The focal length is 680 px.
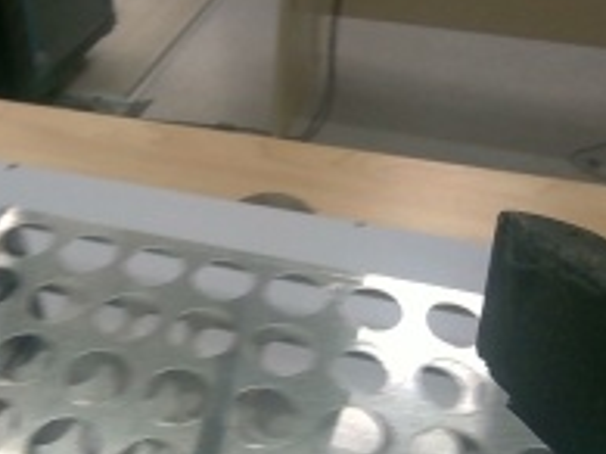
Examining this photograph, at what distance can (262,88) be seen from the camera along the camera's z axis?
1954mm

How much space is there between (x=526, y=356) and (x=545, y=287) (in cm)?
1.0

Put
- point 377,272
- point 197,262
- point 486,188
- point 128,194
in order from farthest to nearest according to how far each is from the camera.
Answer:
1. point 486,188
2. point 128,194
3. point 377,272
4. point 197,262

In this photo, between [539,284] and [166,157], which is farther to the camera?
[166,157]

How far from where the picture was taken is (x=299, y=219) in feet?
1.18

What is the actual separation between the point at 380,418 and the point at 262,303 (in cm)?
5.0

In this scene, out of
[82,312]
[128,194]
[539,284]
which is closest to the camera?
[539,284]

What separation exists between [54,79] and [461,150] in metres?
1.05

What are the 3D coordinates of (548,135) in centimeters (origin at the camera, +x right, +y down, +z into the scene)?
(61.4, -23.1, 186.8)

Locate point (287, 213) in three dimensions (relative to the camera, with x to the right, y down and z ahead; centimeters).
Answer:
(-1.0, -0.7, 36.4)

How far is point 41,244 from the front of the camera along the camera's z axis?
0.22 meters

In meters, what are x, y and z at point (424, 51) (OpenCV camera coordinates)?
(0.363, -0.544, 2.222)

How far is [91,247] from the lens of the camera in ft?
0.72

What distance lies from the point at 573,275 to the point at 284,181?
338 mm

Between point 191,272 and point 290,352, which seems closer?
point 290,352

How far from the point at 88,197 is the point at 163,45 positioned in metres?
1.89

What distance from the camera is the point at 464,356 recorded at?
197mm

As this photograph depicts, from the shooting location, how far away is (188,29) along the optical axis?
2.23 m

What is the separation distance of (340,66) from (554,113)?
1.979ft

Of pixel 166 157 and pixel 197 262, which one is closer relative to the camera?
pixel 197 262

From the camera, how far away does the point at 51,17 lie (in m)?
1.64

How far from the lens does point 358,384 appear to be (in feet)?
0.61

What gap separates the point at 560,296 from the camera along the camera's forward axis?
3.56 inches
